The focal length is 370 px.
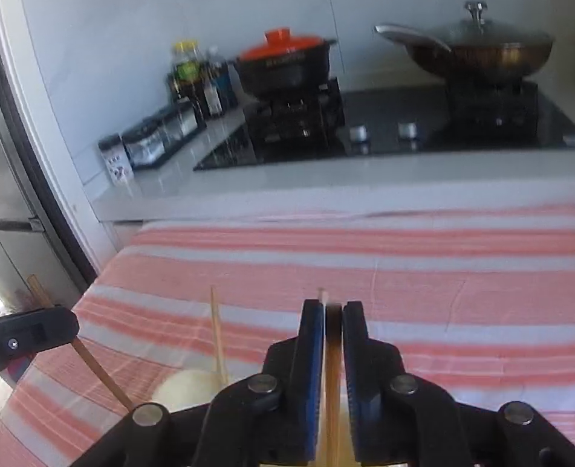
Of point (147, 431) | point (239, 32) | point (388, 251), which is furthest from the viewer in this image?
point (239, 32)

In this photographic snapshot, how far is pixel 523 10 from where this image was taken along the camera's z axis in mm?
694

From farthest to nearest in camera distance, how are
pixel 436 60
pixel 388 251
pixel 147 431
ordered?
pixel 436 60, pixel 388 251, pixel 147 431

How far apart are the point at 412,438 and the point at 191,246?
567 millimetres

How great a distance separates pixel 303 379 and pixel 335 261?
404 millimetres

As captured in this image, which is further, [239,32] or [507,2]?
[239,32]

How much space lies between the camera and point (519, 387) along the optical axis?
0.268 metres

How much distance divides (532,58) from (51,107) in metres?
0.948

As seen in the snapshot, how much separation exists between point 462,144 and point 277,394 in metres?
0.580

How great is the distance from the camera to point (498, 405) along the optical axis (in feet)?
0.860

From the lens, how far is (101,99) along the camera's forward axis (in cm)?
76.7

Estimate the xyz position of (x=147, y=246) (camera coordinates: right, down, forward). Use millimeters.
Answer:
(-254, 25, 638)

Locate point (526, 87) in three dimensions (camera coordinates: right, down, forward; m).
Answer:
(0.460, -0.281, 0.571)

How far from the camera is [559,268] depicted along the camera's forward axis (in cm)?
35.7

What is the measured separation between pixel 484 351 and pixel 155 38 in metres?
1.068

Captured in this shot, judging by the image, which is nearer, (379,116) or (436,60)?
(436,60)

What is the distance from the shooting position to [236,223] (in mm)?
623

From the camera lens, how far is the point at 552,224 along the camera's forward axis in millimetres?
417

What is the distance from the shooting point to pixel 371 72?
37.53 inches

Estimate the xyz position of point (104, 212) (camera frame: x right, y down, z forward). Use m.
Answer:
(-0.411, -0.040, 0.761)

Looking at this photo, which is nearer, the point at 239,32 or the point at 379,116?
the point at 379,116

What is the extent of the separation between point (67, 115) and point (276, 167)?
48.3 centimetres

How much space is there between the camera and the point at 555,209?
43.6 cm
